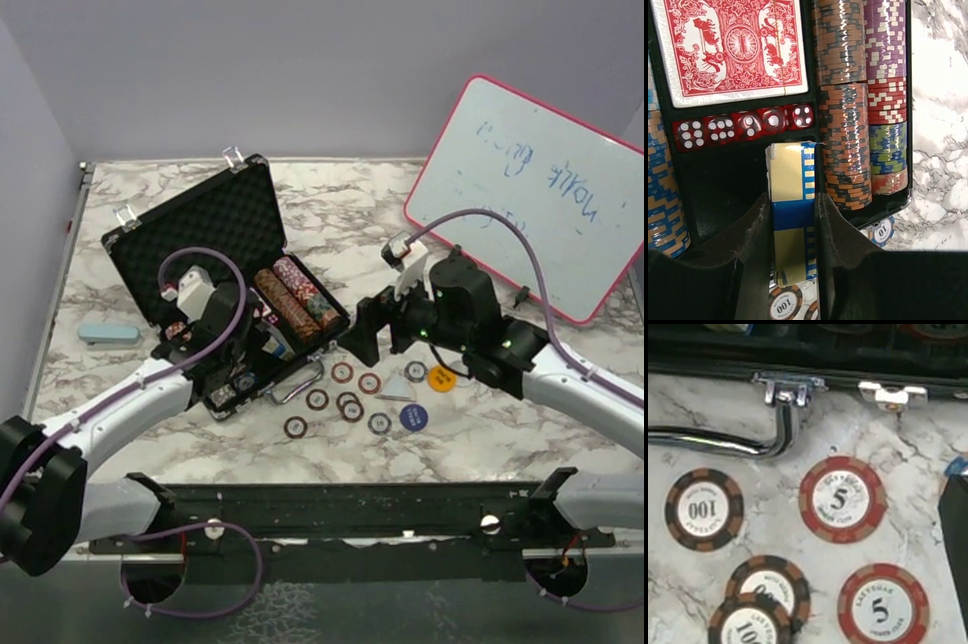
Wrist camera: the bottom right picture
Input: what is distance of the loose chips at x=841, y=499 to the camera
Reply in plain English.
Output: About 325 millimetres from the camera.
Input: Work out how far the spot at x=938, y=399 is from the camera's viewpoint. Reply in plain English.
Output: 316 millimetres, roughly.
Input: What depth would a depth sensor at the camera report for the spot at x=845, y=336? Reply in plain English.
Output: The camera is 304 millimetres from the spot at x=845, y=336.
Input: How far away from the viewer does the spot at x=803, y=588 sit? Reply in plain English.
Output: Roughly 325 millimetres.
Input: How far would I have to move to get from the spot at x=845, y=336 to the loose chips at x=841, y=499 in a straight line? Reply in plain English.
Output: About 74 millimetres apart.
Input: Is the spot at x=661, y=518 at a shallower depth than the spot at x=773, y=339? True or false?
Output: false
